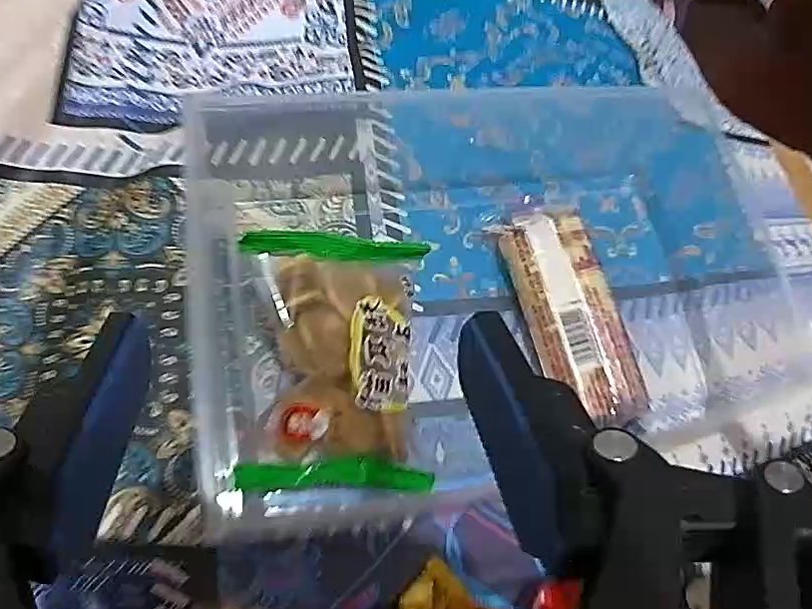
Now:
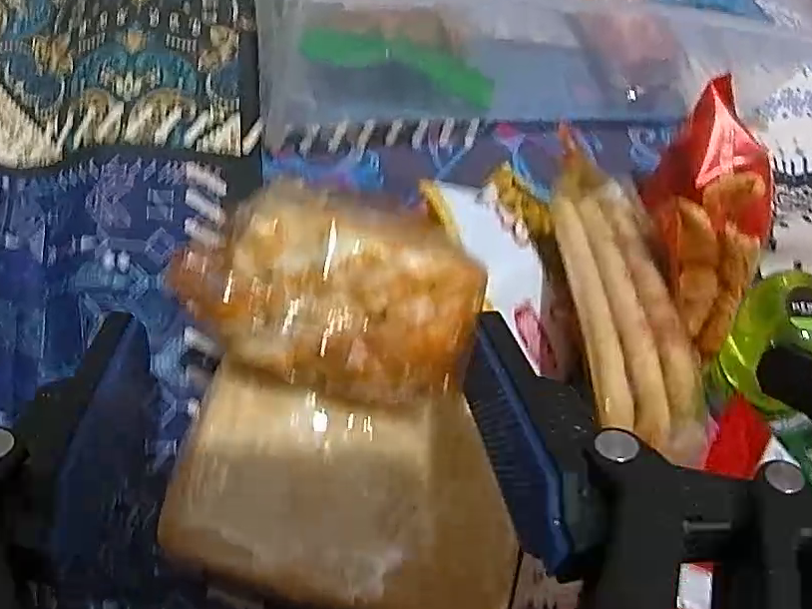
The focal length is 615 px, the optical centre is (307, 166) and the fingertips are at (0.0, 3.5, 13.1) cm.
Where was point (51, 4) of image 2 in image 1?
[23, 360]
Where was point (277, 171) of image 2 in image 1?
[229, 574]
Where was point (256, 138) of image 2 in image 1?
[210, 541]
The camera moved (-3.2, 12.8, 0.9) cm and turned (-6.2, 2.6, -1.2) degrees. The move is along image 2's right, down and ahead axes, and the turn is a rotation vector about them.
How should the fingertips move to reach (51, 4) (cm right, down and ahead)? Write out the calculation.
Match in image 1: (23, 360)
Lens distortion: too large to triangulate
Estimated depth ≈ 24.3 cm
Right of the camera ≈ -11.1 cm
Down from the camera ≈ -7.0 cm
Offset = (right, down, depth) − fingertips = (-11.1, -7.0, 24.3) − (0.0, 3.5, 13.1) = (-11.1, -10.5, 11.2) cm
Between the fingers? no
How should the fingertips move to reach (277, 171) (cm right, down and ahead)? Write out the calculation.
Match in image 1: (229, 574)
Lens distortion: too large to triangulate
Estimated depth ≈ 20.4 cm
Right of the camera = (x − centre x) × depth / focal length = (277 − 307) × 20.4 / 615 = -1.0 cm
Down from the camera = (y − centre y) × depth / focal length = (171 − 166) × 20.4 / 615 = 0.2 cm
Offset = (right, down, depth) − fingertips = (-1.0, 0.2, 20.4) − (0.0, 3.5, 13.1) = (-1.0, -3.3, 7.3) cm
Between the fingers? no
